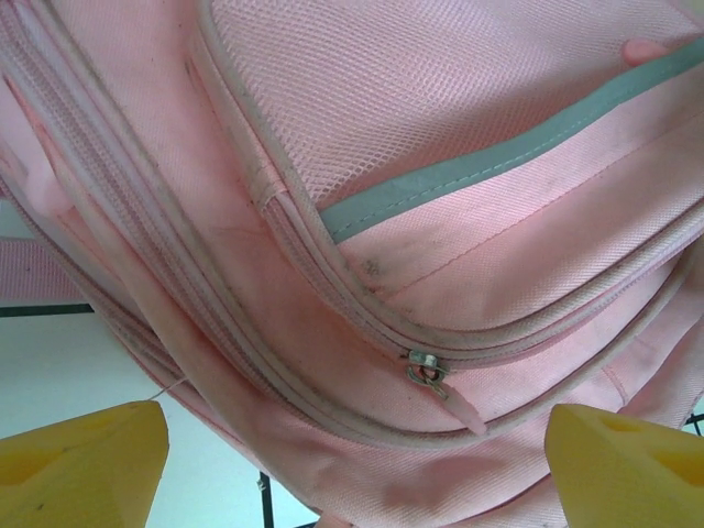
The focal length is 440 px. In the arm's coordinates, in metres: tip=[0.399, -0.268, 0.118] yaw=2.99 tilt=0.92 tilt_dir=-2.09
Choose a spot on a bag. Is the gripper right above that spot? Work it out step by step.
Bag: at (440, 132)
Spot straight below the gripper: (300, 427)
Gap right in the picture ≈ 0.032 m
Gap up in the picture ≈ 0.089 m
Picture right, in the arm's axes = (cos(yaw), sin(yaw)) = (cos(2.99), sin(2.99)) = (-0.989, 0.151)
Picture up, in the arm's axes = (-sin(yaw), cos(yaw)) = (-0.151, -0.989)
Move = gap right · picture right + gap up · picture up = 0.032 · (-0.989, 0.151) + 0.089 · (-0.151, -0.989) = (-0.045, -0.083) m
Target = tip + move = (0.399, -0.268) + (-0.045, -0.083) = (0.354, -0.351) m
Length of the move = √((-0.045)² + (-0.083)²) = 0.094 m
Lined up (within 0.02 m)? 0.094 ≥ 0.02, so no
